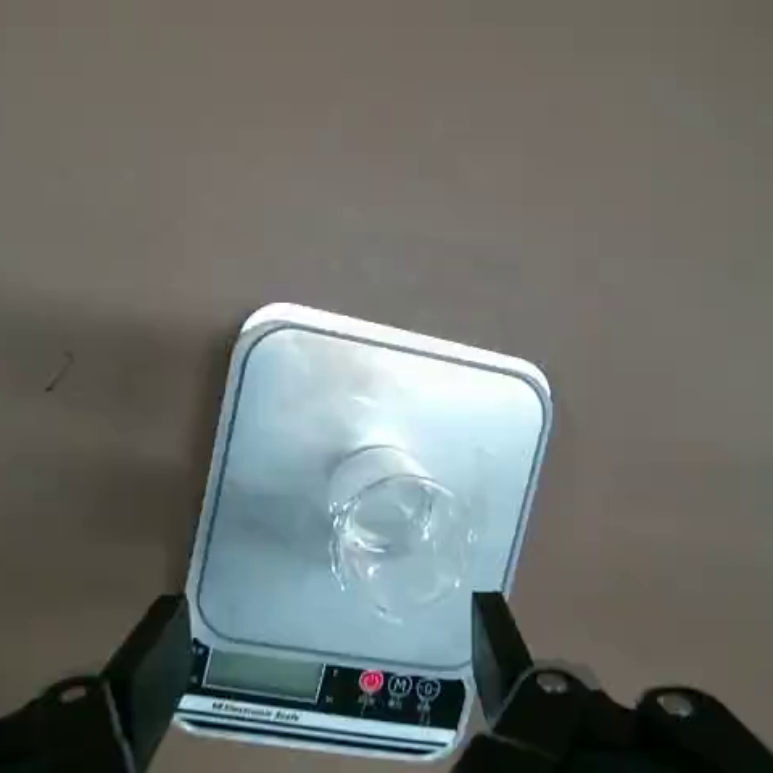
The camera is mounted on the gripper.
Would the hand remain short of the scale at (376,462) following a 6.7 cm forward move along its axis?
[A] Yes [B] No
[A]

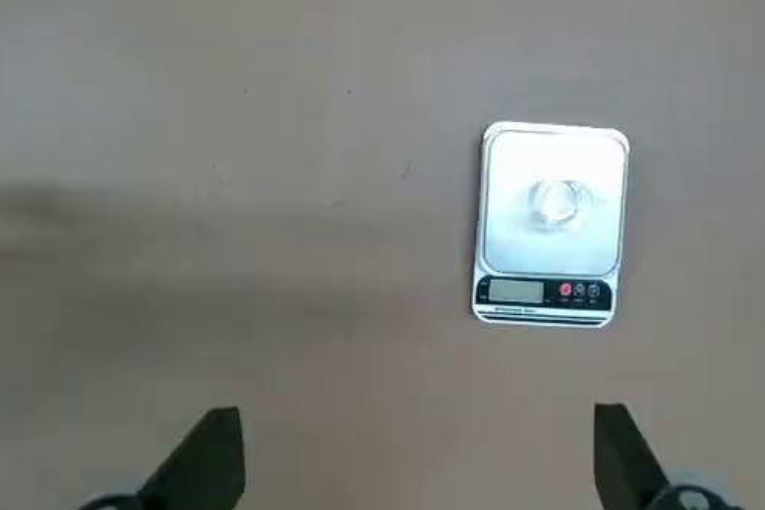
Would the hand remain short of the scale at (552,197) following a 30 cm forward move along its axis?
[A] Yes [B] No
[A]

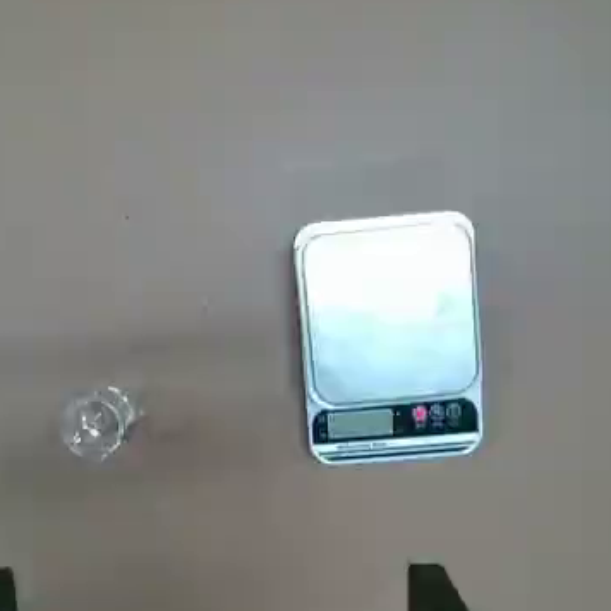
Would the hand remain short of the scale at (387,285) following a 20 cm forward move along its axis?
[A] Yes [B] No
[A]

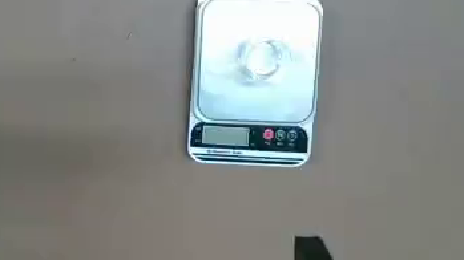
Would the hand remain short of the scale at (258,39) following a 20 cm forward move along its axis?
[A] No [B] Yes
[B]

